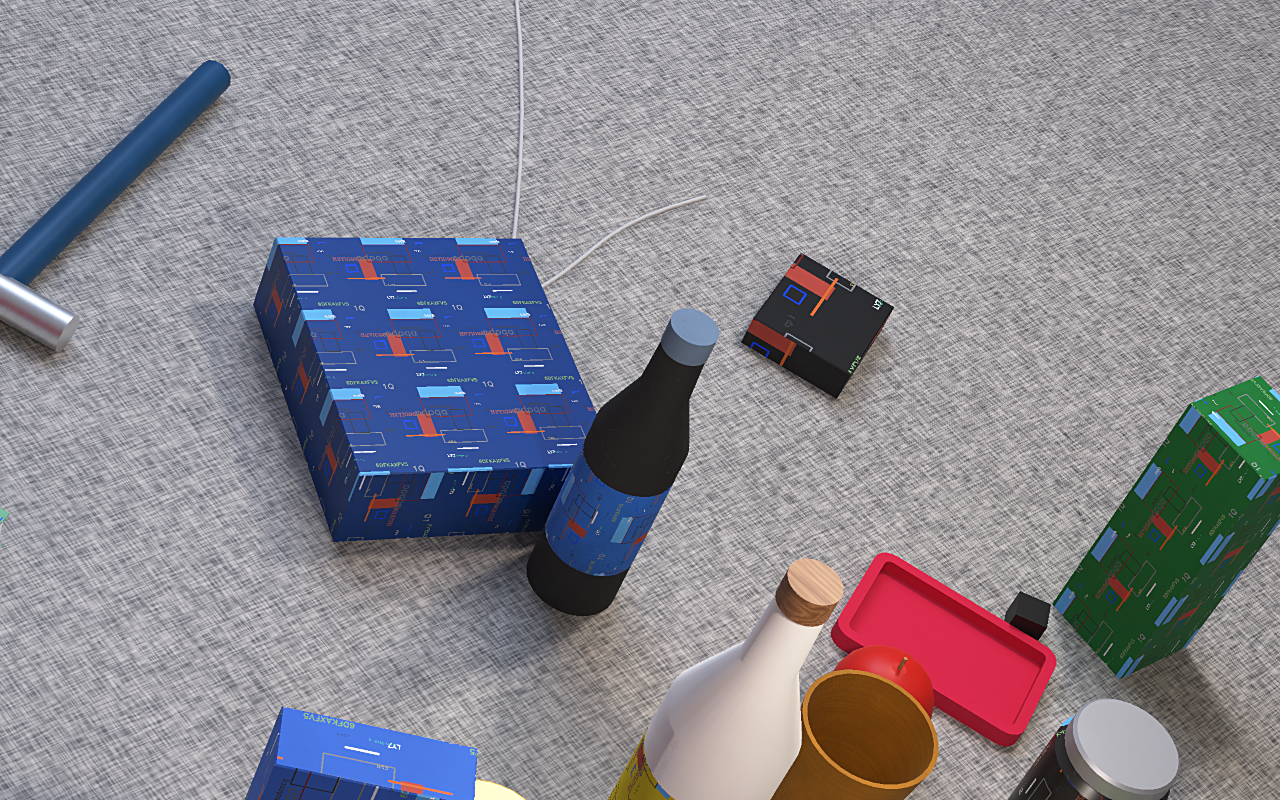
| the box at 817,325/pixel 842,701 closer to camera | pixel 842,701 |
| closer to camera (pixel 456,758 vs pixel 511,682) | pixel 456,758 |
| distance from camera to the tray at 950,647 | 1.76 metres |
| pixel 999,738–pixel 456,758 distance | 0.51 metres |
